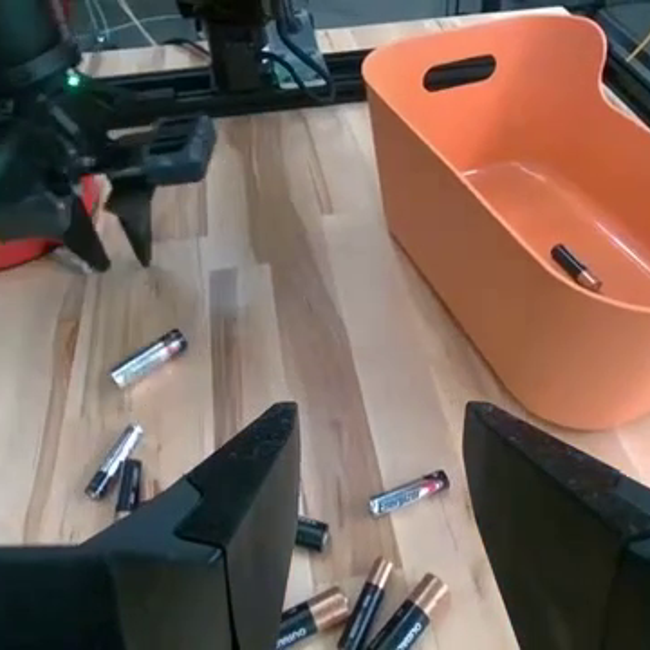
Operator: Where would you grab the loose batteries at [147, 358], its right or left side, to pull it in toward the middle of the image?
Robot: right
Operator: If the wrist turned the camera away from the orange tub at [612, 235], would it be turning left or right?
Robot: left
